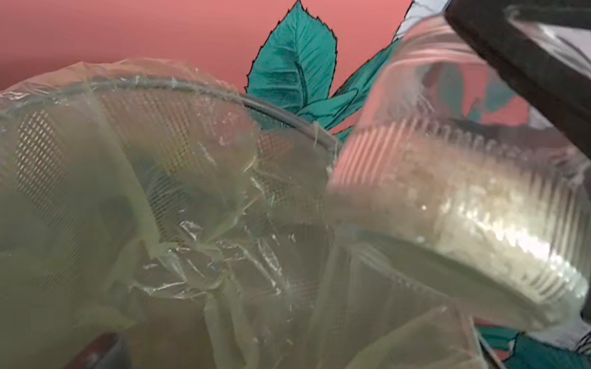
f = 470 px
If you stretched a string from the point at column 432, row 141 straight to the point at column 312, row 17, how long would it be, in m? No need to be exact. 0.51
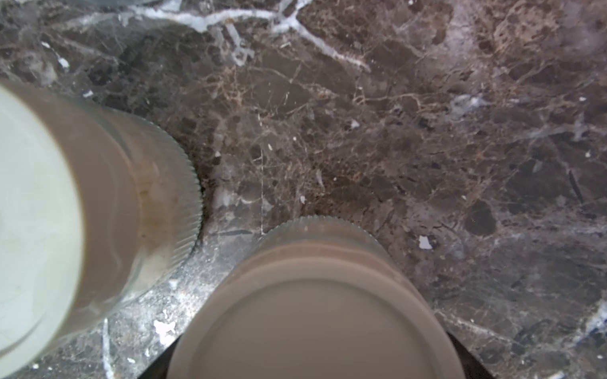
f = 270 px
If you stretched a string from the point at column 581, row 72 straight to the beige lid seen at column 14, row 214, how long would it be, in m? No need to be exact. 0.23
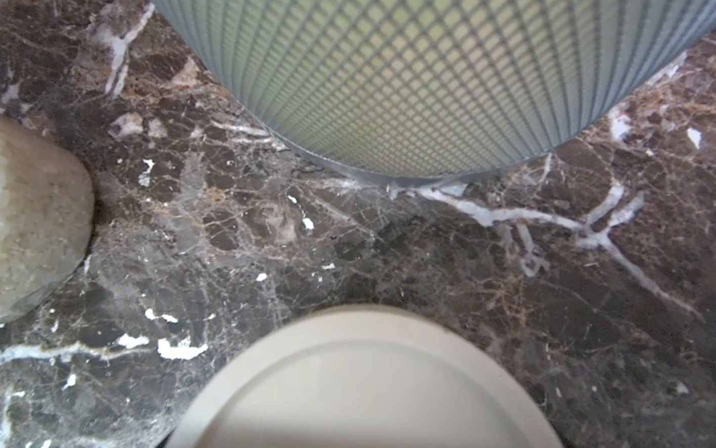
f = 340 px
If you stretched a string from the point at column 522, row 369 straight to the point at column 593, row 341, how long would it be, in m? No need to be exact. 0.03
